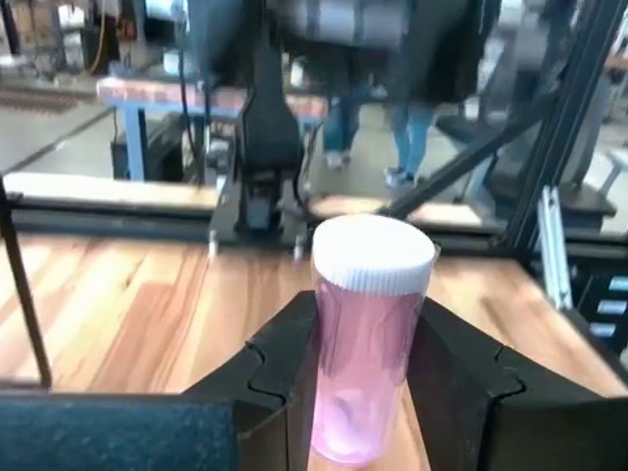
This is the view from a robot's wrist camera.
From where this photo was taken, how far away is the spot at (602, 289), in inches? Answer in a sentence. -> The z-distance from the camera to the spot at (602, 289) is 23 inches.
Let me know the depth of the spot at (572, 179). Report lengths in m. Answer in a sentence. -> The distance from the camera to the spot at (572, 179) is 2.17 metres.
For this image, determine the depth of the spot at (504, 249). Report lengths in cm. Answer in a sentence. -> Relative to the camera, the spot at (504, 249) sits at a depth of 57 centimetres.
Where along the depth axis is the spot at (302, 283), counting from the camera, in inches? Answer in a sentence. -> In camera coordinates, the spot at (302, 283) has a depth of 19 inches.
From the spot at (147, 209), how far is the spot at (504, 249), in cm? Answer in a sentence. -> Taking depth into account, the spot at (147, 209) and the spot at (504, 249) are 49 centimetres apart.
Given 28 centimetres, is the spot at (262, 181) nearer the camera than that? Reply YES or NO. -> NO
